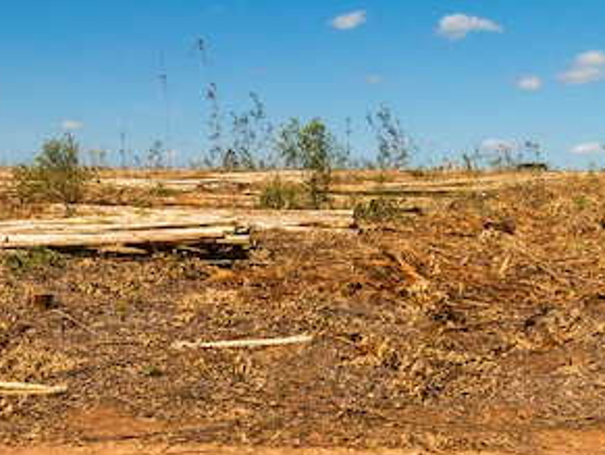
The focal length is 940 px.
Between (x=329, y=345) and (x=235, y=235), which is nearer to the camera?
(x=329, y=345)

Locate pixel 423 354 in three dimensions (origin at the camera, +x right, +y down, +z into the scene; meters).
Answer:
(0.96, 1.02, 7.54)

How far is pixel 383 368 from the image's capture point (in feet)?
24.0

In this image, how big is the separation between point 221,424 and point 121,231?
4585 millimetres

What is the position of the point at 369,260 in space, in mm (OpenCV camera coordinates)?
(698, 359, 10035)

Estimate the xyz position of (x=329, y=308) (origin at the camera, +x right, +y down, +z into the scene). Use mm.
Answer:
(245, 752, 8691)

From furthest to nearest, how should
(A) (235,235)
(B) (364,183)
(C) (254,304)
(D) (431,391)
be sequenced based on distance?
(B) (364,183), (A) (235,235), (C) (254,304), (D) (431,391)

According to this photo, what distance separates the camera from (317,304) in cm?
880

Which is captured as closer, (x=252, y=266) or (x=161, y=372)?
(x=161, y=372)

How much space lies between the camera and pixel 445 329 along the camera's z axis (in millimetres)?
8289

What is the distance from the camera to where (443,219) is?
12.9 metres

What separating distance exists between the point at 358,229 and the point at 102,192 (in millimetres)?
5538

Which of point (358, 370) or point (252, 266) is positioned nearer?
point (358, 370)

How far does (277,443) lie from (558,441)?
1.80m

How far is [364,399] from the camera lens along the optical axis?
675 cm

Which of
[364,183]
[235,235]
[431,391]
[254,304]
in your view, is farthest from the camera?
[364,183]

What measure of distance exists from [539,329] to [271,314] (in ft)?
7.80

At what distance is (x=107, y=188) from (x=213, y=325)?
9075 millimetres

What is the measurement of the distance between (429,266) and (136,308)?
313 centimetres

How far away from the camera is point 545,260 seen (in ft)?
34.2

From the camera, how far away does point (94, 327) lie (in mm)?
8062

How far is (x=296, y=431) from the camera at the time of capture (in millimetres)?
6097

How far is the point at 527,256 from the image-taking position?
10478mm
